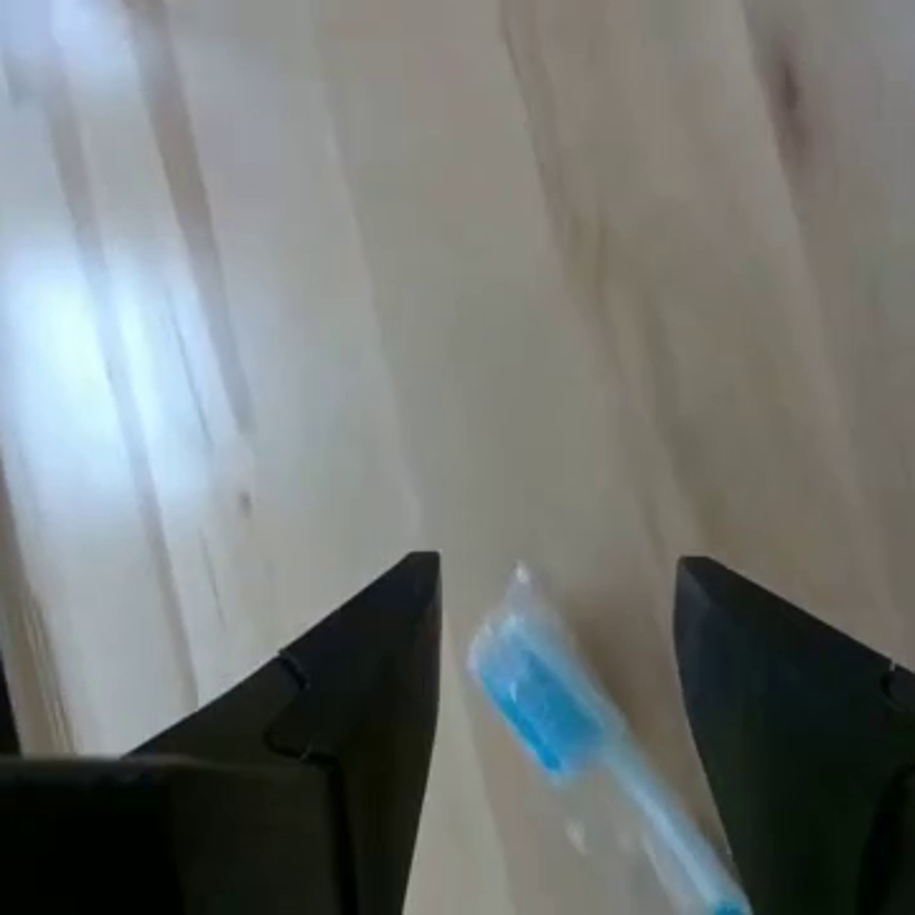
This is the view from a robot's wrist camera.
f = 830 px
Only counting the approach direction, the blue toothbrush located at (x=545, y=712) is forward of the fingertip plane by 0.04 m.
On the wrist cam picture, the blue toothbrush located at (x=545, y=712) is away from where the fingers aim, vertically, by 0.05 m down.
